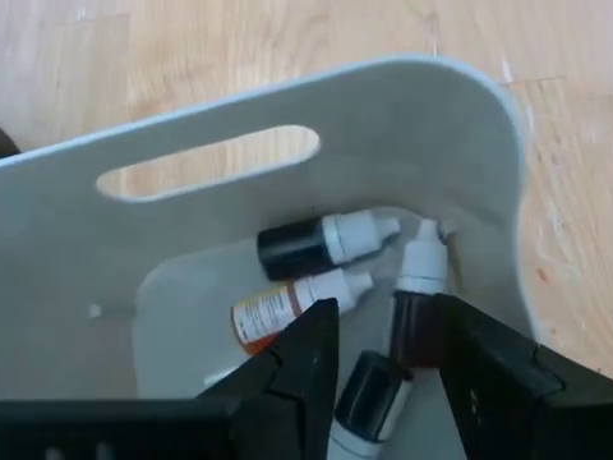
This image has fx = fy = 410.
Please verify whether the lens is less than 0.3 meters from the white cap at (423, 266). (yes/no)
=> Yes.
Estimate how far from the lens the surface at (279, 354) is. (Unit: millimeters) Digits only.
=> 73
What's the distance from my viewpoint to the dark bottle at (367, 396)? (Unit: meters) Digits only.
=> 0.123
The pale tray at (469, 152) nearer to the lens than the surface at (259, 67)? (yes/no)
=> Yes.
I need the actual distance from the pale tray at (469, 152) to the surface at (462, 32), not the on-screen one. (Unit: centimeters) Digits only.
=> 9.5
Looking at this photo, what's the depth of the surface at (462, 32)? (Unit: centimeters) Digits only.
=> 16.6
